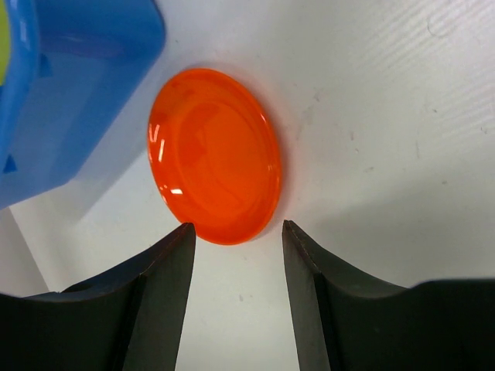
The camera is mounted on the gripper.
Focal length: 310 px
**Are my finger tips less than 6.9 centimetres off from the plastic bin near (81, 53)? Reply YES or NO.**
NO

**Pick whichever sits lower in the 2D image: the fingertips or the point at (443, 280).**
In the 2D image, the point at (443, 280) appears lower than the fingertips.

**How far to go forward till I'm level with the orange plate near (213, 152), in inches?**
4.3 inches along the approach axis.

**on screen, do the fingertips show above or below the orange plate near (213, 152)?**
In the image, the fingertips are below the orange plate near (213, 152).

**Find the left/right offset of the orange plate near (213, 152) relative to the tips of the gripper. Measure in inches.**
1.0 inches to the left, roughly.

